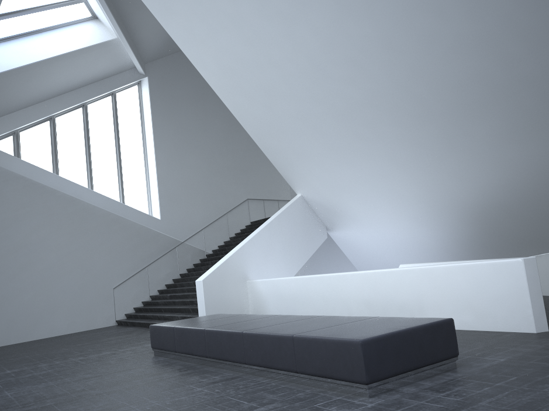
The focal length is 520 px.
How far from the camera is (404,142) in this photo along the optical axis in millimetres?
11399

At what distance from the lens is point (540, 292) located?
7.63m

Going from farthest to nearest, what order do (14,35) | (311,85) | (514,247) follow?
1. (14,35)
2. (514,247)
3. (311,85)

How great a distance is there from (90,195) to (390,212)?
10.3m

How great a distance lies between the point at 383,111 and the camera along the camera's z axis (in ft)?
35.7

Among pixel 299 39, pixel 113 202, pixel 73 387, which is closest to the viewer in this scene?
pixel 73 387

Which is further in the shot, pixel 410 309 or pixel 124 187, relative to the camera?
pixel 124 187

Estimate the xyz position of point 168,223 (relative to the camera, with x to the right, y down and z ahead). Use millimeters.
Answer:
(-4196, 730, 20564)

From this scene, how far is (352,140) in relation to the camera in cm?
1261

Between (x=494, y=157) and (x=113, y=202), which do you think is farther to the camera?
(x=113, y=202)

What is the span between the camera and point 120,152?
19955mm

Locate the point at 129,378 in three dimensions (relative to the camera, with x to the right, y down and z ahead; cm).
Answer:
(-216, 257, 773)

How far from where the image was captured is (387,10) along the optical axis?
8423 mm

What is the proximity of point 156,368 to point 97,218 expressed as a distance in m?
11.0

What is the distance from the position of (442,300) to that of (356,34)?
4936 millimetres

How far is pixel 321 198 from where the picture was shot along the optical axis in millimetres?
16960

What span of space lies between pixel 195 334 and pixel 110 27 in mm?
12847

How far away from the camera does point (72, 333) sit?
1682 cm

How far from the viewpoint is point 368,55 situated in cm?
961

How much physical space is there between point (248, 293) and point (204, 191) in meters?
9.02

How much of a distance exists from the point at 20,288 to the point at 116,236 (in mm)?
3785

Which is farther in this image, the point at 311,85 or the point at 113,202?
the point at 113,202

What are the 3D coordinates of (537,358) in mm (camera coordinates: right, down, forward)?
(3012, 1761, 5965)
